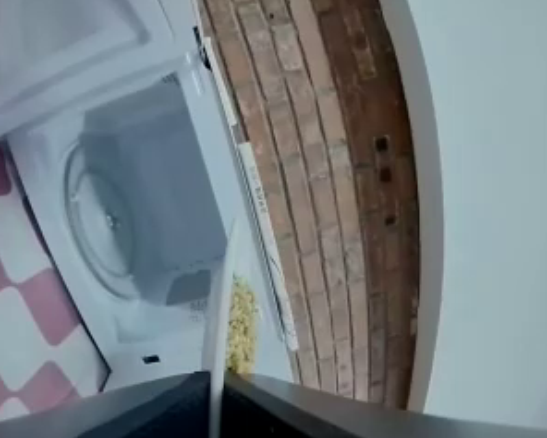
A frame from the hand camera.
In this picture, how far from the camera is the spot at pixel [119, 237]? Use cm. 39.1
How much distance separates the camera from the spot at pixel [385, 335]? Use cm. 82.9
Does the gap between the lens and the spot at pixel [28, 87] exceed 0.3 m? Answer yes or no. No
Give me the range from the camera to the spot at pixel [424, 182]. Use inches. 25.4
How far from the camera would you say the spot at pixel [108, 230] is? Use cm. 35.8
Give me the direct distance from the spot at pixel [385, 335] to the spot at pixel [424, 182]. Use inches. 18.8
